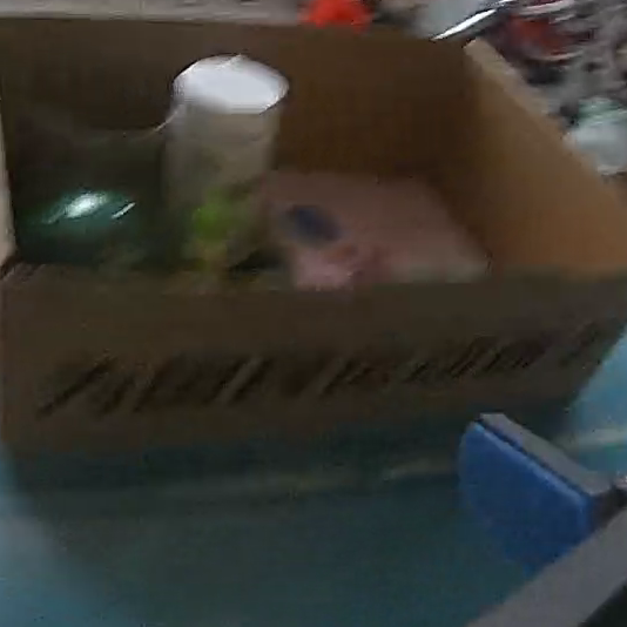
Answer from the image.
Question: Need to know the nearer one: the white-lidded jar or the cardboard box seen at (102, 359).
1. the white-lidded jar
2. the cardboard box
Answer: 2

Question: How broad is the white-lidded jar?
1. 11.4 cm
2. 5.8 cm
Answer: 2

Question: How long is the white-lidded jar at its longest point?
1. 7.5 cm
2. 14.8 cm
3. 10.5 cm
4. 20.7 cm
Answer: 3

Question: Estimate the real-world distance between the cardboard box seen at (102, 359) and the white-lidded jar seen at (227, 100).
1. 28.2 cm
2. 16.2 cm
Answer: 2

